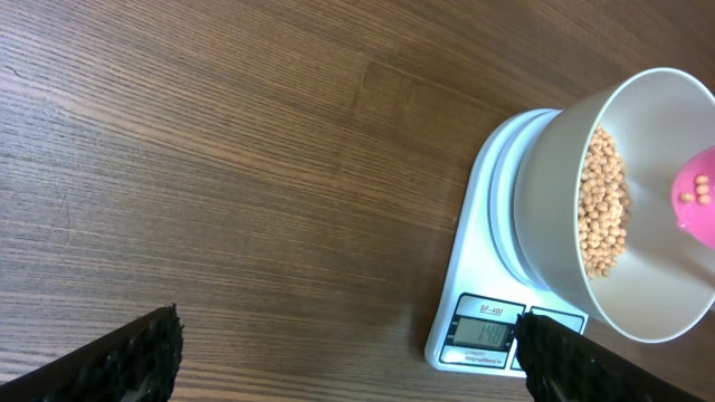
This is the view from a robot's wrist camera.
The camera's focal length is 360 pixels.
<question>How far is the scale at pixel (495, 289) from my fingertips? Tell me briefly.</question>
<answer>20.4cm in a straight line.</answer>
<question>Relative to the gripper, is the pink scoop at pixel (696, 216) on the left?</question>
<answer>Nope.</answer>
<question>Robot, how far up or down in your own frame do you need to shift to line up with the bowl at pixel (654, 111)? Tell me briefly.</question>
<answer>A correction of 1.8cm up.</answer>
<question>How far should I advance the hand so its fingertips are level with the pink scoop at pixel (696, 216)? Tell me briefly.</question>
<answer>Looks like 13.3cm.</answer>
<question>Should the end effector go left or right so it's aligned with the bowl at pixel (654, 111)? Tell me briefly.</question>
<answer>It's right for the bowl at pixel (654, 111).</answer>
<question>Tell me the along-axis distance from the gripper's tips to the bowl at pixel (654, 111). Tell me briefly.</question>
<answer>Around 18.7cm to go.</answer>
